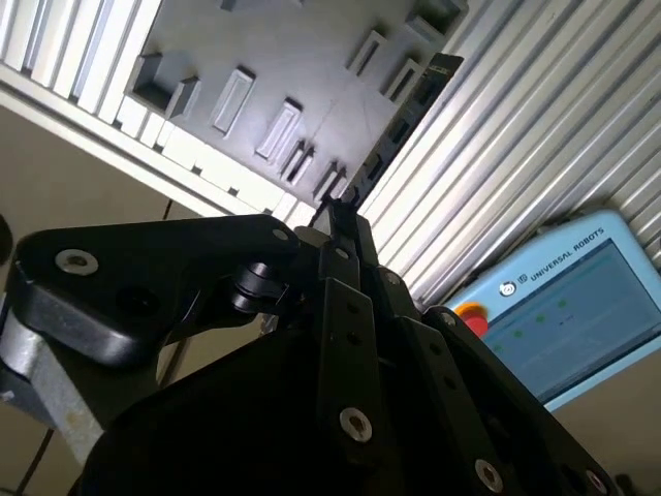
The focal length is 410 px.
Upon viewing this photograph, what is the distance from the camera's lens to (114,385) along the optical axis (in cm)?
6.5

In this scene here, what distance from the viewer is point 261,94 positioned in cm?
35.2

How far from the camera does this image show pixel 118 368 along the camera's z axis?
0.067m

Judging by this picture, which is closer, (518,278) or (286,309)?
(286,309)

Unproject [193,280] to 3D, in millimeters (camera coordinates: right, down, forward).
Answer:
(-30, 7, 89)

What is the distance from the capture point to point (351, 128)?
0.366m

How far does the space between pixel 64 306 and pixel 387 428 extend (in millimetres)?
55

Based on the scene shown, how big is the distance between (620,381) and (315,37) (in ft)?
1.936

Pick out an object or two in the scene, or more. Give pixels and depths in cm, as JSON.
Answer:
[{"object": "grey plastic tray", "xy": [259, 53], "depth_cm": 33.8}]

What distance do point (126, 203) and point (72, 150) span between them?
0.066 meters

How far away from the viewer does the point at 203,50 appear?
0.336 metres

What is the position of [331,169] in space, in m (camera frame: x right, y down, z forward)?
(0.002, -0.072, 0.379)

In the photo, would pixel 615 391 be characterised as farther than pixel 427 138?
Yes

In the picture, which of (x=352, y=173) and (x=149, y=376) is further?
(x=352, y=173)

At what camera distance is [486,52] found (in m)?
0.344

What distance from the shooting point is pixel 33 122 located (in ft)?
1.206

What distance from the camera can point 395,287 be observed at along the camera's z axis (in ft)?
0.396
